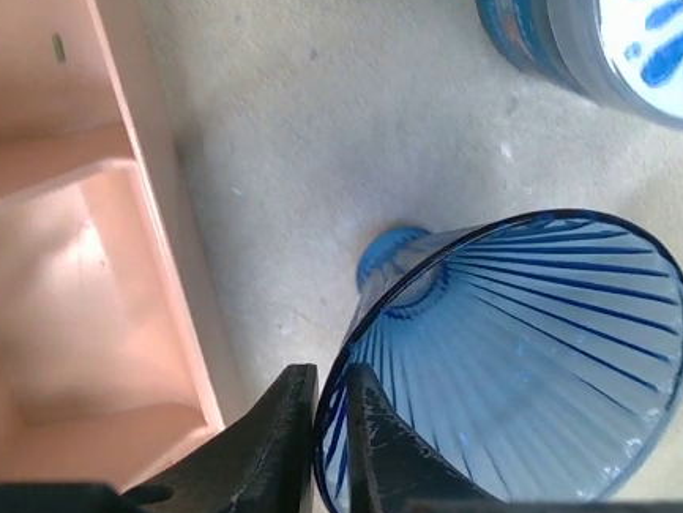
(1) What's the distance between the surface at 458,146 and the surface at 160,87 in meters? Answer in JSON.
Solution: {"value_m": 0.091}
(2) Give the depth of the surface at 126,505 relative to the camera. In meters, please. Answer in JSON.
Solution: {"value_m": 0.034}
(3) What's the distance to the surface at 579,439 from the camera position in meters? Answer in JSON.
Solution: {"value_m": 0.169}
(4) Along the viewing direction, how far away is the surface at 273,346 in meters? Answer in JSON.
Solution: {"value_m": 0.217}
